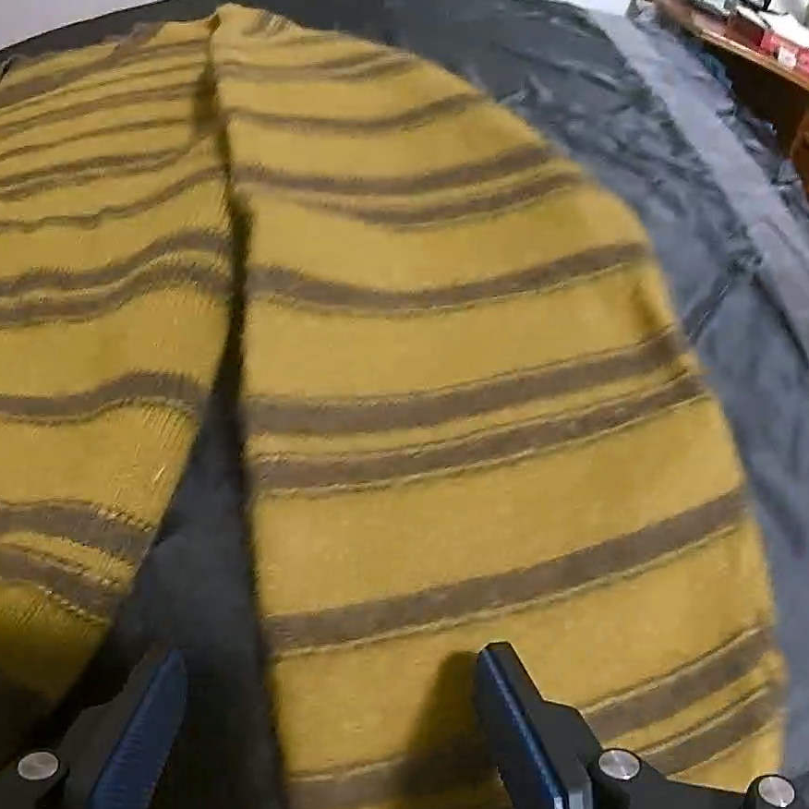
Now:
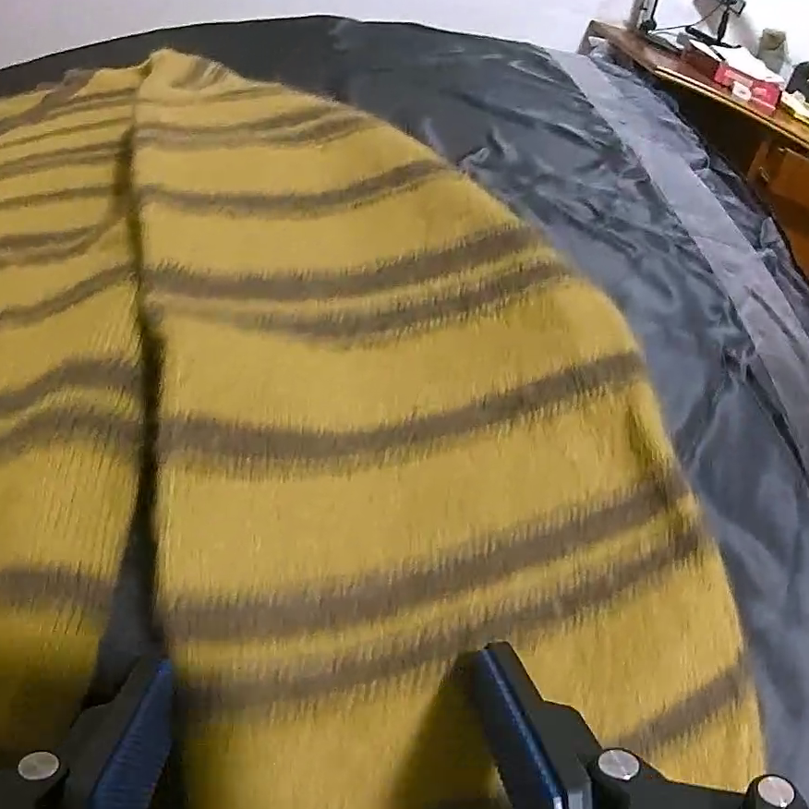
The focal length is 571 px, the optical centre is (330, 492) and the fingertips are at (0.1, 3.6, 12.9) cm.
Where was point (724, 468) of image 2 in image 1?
[728, 344]
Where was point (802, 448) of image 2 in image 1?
[804, 340]
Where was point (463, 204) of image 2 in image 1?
[496, 128]
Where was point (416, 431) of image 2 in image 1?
[456, 294]
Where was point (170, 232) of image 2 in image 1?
[252, 141]
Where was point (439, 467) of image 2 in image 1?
[473, 322]
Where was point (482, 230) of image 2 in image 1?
[512, 148]
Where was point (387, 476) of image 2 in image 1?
[431, 324]
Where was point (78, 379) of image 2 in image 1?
[180, 245]
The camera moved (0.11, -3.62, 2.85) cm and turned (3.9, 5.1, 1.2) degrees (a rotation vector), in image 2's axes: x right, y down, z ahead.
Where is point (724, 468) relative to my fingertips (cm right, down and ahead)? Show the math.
In image 1: (728, 344)
Lens distortion: too large to triangulate
Depth by eye ≈ 15.2 cm
Right of the camera ≈ 12.7 cm
Down from the camera ≈ -0.8 cm
From the fingertips = (right, down, depth) − fingertips = (12.7, -0.8, 15.2) − (0.1, 3.6, 12.9) = (12.6, -4.4, 2.3) cm
Between the fingers? no
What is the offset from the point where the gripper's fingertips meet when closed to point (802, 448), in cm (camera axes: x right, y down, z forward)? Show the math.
In image 1: (804, 340)
Lens distortion: too large to triangulate
Depth by eye ≈ 15.5 cm
Right of the camera ≈ 17.3 cm
Down from the camera ≈ -1.6 cm
From the fingertips = (right, down, depth) − fingertips = (17.3, -1.6, 15.5) − (0.1, 3.6, 12.9) = (17.2, -5.2, 2.6) cm
Between the fingers? no
